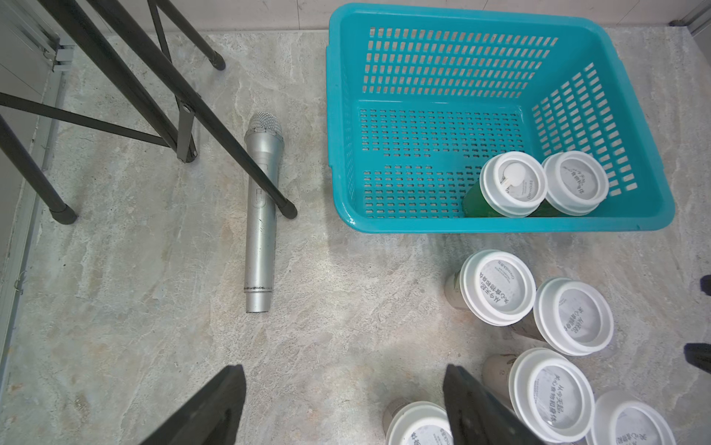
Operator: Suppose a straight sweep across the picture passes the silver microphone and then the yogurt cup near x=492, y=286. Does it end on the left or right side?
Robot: right
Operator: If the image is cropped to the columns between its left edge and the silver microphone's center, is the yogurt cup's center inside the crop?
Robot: no
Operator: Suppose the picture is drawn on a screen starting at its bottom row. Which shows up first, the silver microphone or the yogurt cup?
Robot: the yogurt cup
